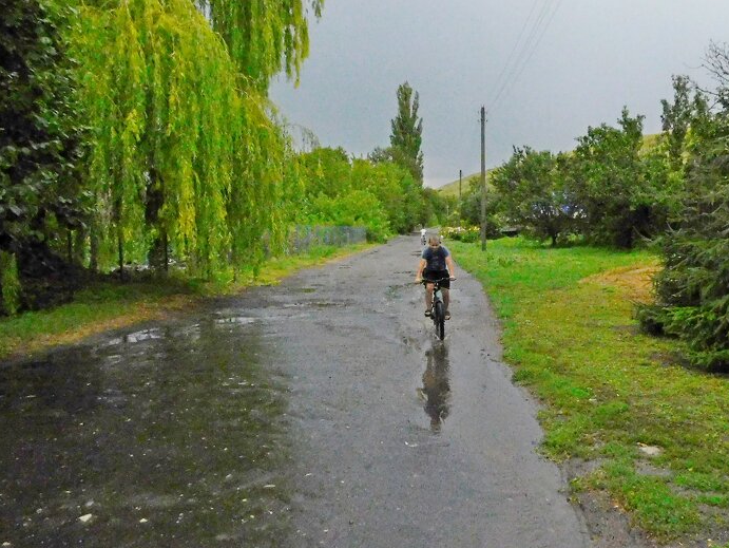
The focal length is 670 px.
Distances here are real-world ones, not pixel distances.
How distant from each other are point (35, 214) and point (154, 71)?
18.1 ft

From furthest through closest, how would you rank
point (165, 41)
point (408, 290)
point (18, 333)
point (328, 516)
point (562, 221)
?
1. point (562, 221)
2. point (408, 290)
3. point (165, 41)
4. point (18, 333)
5. point (328, 516)

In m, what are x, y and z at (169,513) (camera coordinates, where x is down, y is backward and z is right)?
(1.50, -4.23, -1.21)

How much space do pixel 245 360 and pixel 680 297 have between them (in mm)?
6293

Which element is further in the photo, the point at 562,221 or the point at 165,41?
the point at 562,221

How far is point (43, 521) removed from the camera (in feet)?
13.8

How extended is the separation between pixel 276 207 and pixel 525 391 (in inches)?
384

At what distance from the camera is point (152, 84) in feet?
42.7

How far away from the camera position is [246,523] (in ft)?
13.3

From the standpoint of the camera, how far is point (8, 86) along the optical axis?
8.39 metres

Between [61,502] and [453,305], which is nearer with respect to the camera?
[61,502]

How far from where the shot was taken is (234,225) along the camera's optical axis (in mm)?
15232

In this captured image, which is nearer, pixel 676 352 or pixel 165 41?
pixel 676 352

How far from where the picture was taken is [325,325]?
1210cm

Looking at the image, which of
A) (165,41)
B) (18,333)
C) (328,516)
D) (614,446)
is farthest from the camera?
(165,41)

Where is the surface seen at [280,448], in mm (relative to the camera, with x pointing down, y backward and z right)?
(1410, -5423, -671)

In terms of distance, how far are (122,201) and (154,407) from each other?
292 inches

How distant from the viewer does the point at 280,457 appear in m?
5.20

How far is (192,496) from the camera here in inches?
176

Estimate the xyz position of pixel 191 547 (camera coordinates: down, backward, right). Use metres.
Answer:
(1.52, -3.76, -0.95)

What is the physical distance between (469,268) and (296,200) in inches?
451

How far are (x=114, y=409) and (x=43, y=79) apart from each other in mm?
4434

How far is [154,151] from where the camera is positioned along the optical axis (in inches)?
532
